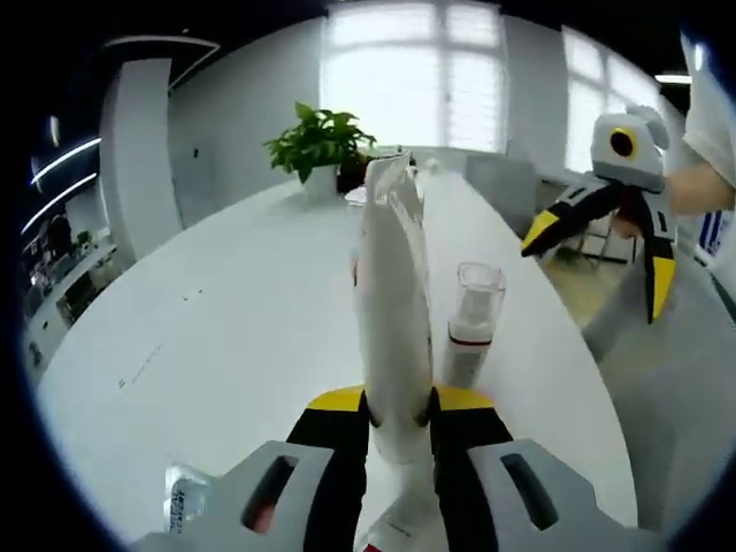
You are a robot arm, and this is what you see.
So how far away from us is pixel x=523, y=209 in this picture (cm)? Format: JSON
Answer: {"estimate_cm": 127.7}
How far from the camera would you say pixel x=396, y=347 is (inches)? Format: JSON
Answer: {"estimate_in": 2.9}
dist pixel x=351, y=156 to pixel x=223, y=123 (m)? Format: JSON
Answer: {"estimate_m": 2.268}
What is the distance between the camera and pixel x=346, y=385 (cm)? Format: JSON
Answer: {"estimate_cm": 20.7}
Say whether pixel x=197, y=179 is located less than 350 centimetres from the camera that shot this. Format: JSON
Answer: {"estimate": true}
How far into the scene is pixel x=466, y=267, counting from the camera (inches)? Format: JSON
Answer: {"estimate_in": 5.4}
